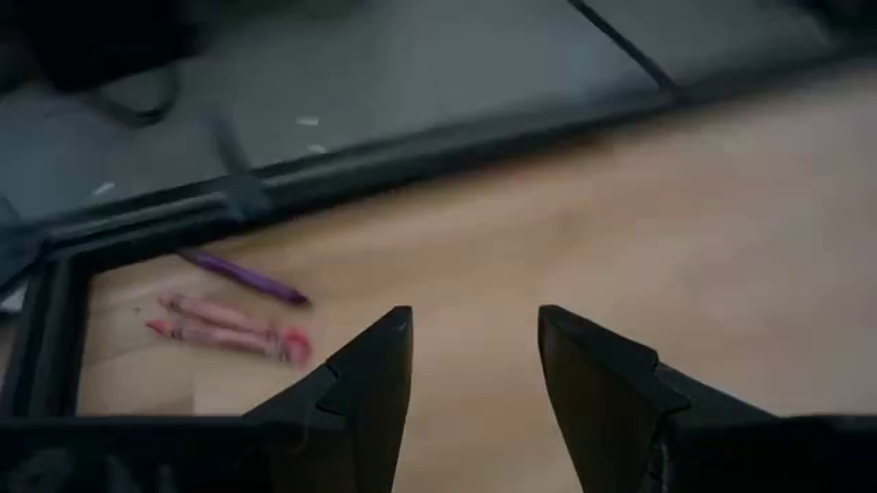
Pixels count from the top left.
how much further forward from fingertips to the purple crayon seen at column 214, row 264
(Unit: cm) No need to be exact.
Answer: 15 cm
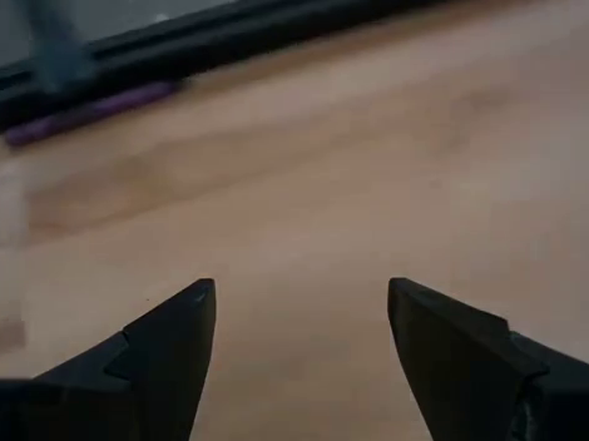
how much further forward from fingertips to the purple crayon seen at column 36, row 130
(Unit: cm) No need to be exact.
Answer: 10 cm
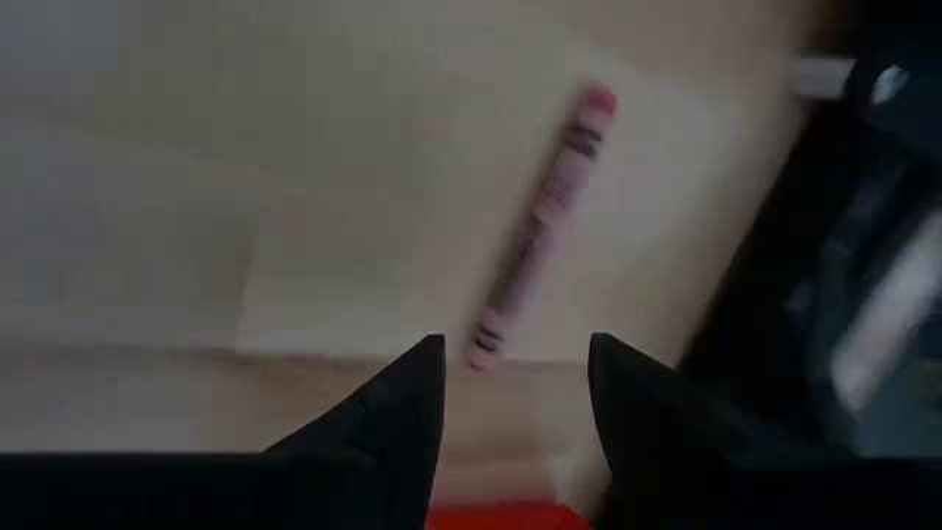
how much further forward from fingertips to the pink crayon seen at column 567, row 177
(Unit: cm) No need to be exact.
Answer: 3 cm
